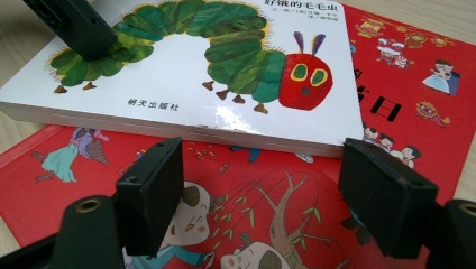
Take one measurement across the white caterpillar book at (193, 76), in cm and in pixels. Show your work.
True size ≈ 16.0 cm
Edges: (18, 73), (354, 79)
Size in the image = √((354 − 18)² + (79 − 73)²) = 336 px
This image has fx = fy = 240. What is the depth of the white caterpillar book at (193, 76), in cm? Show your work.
Distance from the camera = focal length × true size / size in the image = 240 × 16.0 / 336 = 11.4 cm
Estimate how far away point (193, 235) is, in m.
0.10
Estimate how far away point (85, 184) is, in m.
0.11
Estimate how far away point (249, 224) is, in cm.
9.7
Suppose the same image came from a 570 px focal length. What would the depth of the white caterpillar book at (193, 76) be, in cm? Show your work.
Distance from the camera = focal length × true size / size in the image = 570 × 16.0 / 336 = 27.1 cm
